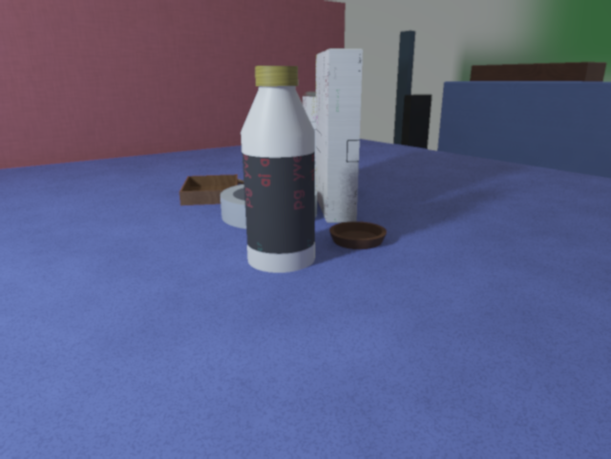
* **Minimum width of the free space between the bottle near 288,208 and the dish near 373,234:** 1.0in
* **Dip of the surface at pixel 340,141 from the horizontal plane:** 90°
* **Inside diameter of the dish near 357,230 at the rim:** 1.7in
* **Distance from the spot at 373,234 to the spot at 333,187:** 2.5in
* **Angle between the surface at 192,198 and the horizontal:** 90°
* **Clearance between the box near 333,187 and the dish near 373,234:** 1.0in
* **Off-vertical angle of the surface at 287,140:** 1°
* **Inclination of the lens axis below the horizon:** 19°
